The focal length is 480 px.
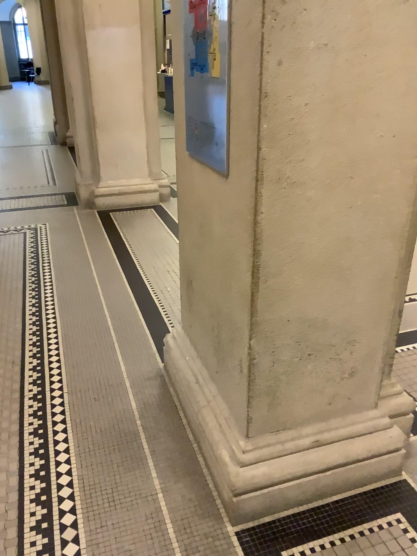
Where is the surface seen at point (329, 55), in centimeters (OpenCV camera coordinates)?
(31, -57, 123)

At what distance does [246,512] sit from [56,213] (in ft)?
12.9

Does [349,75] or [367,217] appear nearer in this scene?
[349,75]

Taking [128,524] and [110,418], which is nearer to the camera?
[128,524]

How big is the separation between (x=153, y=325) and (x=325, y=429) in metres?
1.44

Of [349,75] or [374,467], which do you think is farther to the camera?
[374,467]

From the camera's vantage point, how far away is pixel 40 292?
3.38 metres

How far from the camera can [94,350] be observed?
272 centimetres

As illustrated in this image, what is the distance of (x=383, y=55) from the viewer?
1.28 m

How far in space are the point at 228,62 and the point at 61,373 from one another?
1.82m

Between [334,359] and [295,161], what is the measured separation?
0.74 m

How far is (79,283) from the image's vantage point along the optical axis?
351cm

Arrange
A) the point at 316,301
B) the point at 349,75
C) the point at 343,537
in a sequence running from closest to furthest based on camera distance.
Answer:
1. the point at 349,75
2. the point at 316,301
3. the point at 343,537

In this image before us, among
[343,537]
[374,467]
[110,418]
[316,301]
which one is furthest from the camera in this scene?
[110,418]

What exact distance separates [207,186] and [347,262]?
55 centimetres

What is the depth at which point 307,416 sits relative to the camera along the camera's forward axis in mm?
1753

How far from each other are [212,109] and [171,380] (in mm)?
1407

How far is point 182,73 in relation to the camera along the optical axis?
1809 millimetres

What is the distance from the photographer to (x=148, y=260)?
12.6 ft

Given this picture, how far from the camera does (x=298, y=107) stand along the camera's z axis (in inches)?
49.7

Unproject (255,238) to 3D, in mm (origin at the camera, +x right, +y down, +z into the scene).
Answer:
(138, -119, 1423)

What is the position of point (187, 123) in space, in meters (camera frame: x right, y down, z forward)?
(-0.08, -0.61, 1.87)

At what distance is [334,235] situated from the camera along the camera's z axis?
4.84ft
